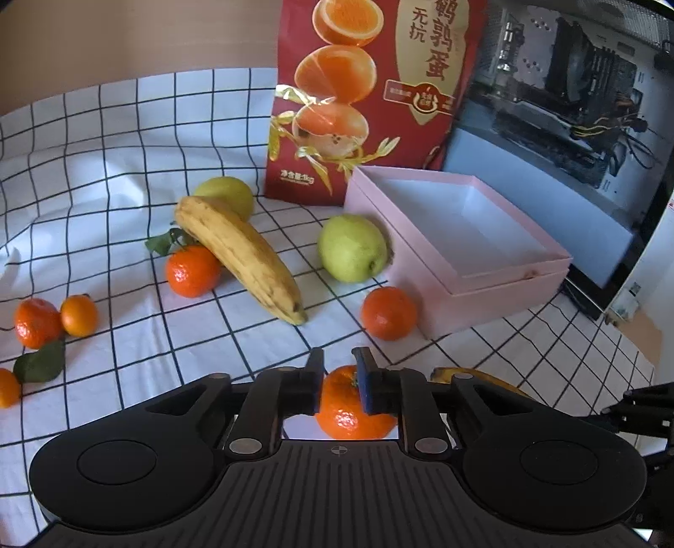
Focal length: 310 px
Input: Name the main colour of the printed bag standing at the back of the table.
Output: The printed bag is mainly red.
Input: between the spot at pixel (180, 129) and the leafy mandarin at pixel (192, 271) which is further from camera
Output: spot at pixel (180, 129)
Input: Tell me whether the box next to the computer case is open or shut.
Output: The box is open.
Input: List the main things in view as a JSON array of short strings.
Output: ["checked cloth", "bananas", "oranges", "small orange fruits", "green round fruits", "red printed bag", "pink box", "computer case", "black gripper"]
